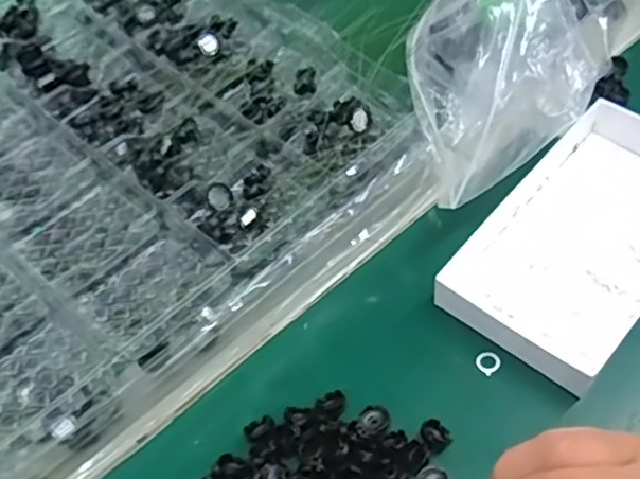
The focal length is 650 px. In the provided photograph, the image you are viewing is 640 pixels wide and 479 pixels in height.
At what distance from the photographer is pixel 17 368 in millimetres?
337

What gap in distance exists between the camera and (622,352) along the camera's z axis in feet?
1.083

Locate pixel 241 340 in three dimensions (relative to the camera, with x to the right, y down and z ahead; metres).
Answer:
(-0.041, 0.058, 0.366)

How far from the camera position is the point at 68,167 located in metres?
0.425

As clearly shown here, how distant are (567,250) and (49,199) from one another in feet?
0.979

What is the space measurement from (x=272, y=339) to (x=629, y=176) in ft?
0.808

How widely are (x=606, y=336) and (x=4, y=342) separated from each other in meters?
0.306

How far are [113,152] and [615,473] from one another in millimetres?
342

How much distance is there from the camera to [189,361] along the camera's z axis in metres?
0.359

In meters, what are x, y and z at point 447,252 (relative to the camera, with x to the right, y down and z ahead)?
(0.077, 0.009, 0.384)

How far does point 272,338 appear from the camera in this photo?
37.3 centimetres

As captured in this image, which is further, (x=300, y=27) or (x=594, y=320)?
(x=300, y=27)

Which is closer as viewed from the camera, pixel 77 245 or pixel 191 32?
pixel 77 245

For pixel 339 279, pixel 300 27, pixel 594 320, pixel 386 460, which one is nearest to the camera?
pixel 386 460

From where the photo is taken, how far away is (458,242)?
0.386 metres

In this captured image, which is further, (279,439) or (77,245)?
(77,245)

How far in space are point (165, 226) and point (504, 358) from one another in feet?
0.648

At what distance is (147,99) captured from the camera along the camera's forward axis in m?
0.444

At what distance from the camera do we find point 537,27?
34.6 cm

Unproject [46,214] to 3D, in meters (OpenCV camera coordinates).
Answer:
(-0.147, -0.008, 0.404)

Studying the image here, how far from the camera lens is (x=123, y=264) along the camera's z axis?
371 mm

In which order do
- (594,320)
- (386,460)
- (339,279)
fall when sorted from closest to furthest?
(386,460) < (594,320) < (339,279)

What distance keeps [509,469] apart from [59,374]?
23.2 cm
